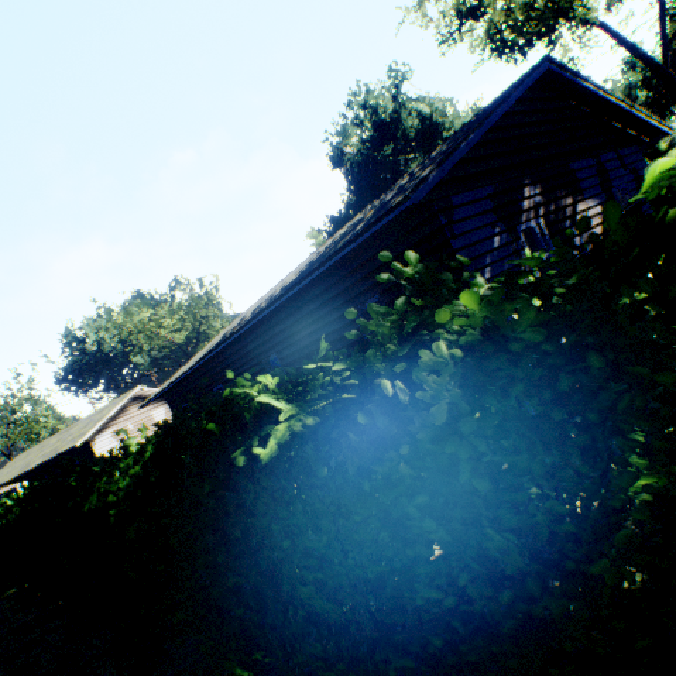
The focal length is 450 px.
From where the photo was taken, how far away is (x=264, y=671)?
4.86 m

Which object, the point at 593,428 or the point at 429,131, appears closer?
the point at 593,428

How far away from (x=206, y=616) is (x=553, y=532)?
3907 mm

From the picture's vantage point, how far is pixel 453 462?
2.03 metres

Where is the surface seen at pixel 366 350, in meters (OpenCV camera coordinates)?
(0.17, 0.09, 2.67)

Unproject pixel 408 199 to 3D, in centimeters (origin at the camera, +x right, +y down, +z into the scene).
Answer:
(102, -197, 672)

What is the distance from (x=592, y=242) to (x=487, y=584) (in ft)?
6.16

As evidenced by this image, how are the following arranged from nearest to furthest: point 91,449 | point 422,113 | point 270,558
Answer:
point 270,558 → point 91,449 → point 422,113

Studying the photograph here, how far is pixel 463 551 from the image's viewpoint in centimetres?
228

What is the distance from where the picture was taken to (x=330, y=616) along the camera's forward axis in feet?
9.53

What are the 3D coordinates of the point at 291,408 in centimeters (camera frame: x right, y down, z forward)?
(-27, 42, 262)

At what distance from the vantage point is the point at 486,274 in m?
8.20

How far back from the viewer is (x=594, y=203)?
1141 centimetres

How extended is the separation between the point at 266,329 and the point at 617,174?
34.7ft

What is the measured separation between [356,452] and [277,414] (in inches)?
39.5

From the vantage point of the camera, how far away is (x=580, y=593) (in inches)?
83.1

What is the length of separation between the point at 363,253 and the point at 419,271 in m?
7.37

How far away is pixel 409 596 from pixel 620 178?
13822 mm

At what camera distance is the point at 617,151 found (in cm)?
1305

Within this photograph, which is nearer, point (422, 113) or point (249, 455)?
point (249, 455)

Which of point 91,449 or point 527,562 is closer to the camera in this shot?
point 527,562

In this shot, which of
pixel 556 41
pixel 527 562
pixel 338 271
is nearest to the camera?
pixel 527 562

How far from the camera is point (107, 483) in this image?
469 centimetres
